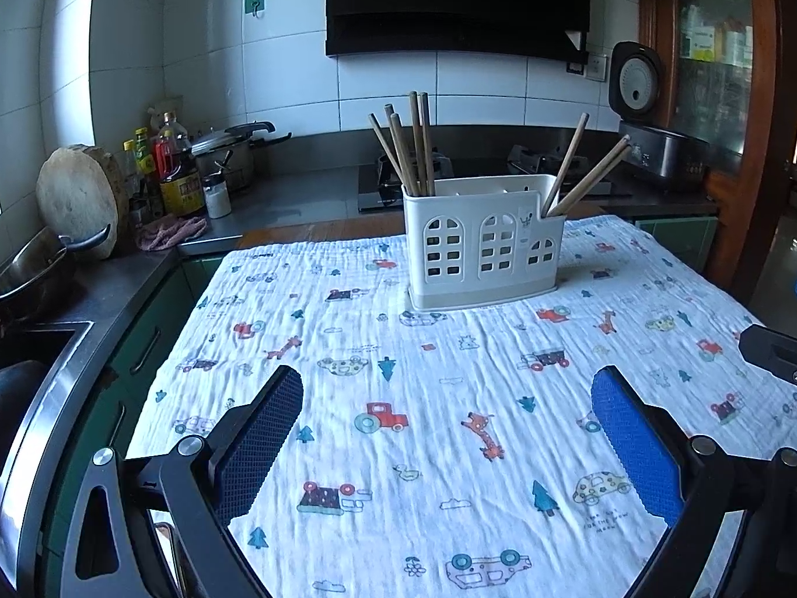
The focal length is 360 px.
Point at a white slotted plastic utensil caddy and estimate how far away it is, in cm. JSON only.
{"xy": [480, 244], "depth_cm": 40.7}
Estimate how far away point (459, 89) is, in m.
1.140
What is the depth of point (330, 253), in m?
0.571
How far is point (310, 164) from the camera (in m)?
1.121
